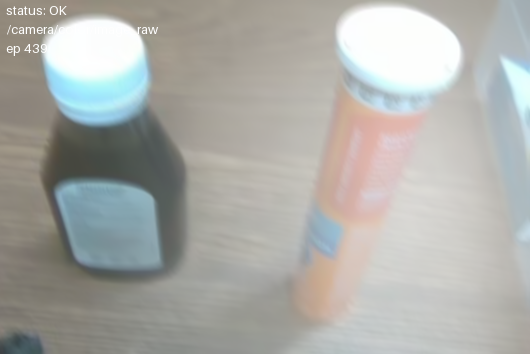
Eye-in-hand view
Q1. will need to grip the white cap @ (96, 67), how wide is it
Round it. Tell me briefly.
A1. Approximately 3 centimeters.

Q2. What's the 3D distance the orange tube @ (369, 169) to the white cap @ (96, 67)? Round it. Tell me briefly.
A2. 9 centimeters

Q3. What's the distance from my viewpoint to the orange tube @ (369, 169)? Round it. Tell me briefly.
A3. Around 17 centimeters.

